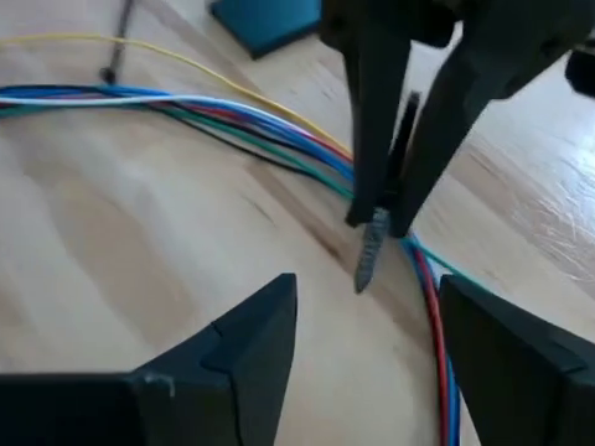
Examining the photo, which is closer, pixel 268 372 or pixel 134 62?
pixel 268 372

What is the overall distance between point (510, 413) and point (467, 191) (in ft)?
0.56

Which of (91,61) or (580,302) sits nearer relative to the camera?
(580,302)

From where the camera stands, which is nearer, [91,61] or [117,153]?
[117,153]

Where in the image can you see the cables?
[248, 124]

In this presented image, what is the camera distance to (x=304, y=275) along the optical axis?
0.20 metres

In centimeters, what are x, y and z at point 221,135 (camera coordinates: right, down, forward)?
(-4.2, -4.9, 22.9)

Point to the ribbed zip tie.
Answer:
(370, 253)

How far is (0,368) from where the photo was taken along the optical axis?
17.3cm

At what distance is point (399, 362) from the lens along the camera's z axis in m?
0.18

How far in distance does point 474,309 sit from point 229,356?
0.166 ft

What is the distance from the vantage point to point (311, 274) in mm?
196

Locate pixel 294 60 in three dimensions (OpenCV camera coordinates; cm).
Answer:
(-0.2, -10.4, 25.7)

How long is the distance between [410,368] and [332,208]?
8.7cm

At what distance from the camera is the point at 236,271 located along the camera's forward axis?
195mm

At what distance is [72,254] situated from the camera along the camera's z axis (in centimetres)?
19.5

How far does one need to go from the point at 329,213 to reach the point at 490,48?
11.9 centimetres

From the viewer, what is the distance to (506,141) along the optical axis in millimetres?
238

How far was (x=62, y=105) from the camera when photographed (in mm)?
231
